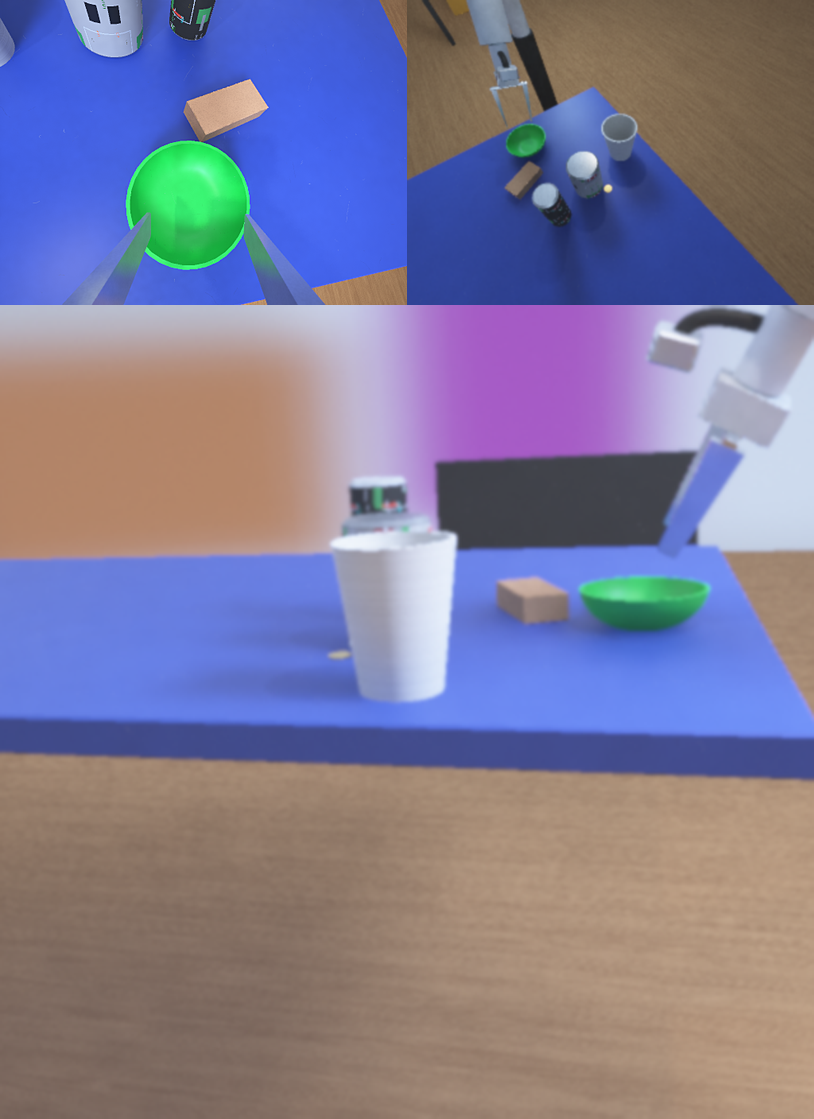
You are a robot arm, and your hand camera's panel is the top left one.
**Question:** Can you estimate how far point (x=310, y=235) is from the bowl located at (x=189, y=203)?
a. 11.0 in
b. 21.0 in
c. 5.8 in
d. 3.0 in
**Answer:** c

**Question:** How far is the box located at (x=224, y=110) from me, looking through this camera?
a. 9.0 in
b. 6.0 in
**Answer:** a

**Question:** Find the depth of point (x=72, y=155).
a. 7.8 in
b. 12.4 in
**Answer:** a

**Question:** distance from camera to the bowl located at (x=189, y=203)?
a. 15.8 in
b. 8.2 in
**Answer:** b

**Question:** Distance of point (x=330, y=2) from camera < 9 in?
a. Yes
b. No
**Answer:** b

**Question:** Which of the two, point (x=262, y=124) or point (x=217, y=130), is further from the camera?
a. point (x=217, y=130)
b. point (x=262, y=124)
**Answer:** b

